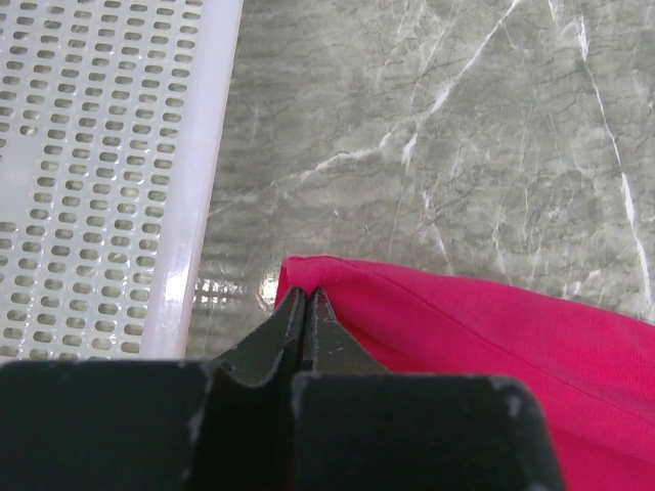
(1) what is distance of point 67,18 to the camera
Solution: about 238 mm
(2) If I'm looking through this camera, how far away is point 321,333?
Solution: about 97 mm
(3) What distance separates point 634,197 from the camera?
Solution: about 251 mm
